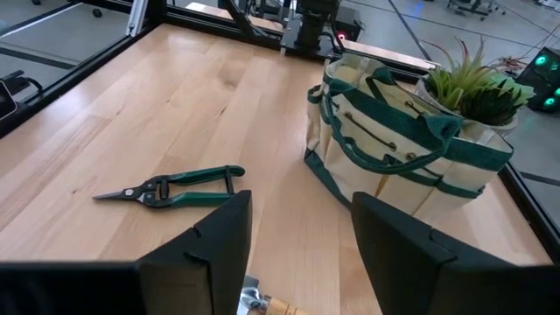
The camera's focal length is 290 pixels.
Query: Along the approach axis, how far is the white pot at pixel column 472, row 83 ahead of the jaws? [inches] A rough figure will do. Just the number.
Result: 10
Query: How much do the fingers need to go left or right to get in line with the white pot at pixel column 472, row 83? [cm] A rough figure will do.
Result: right by 22
